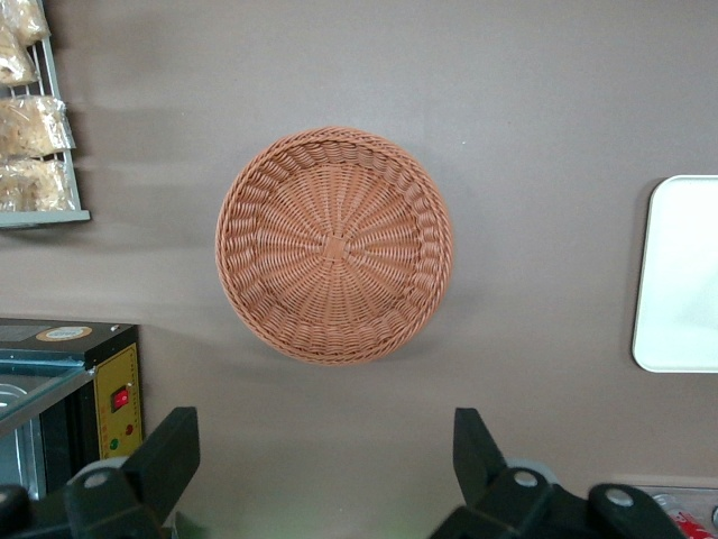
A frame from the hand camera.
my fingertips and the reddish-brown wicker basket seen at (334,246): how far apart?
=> approx 42.6 centimeters
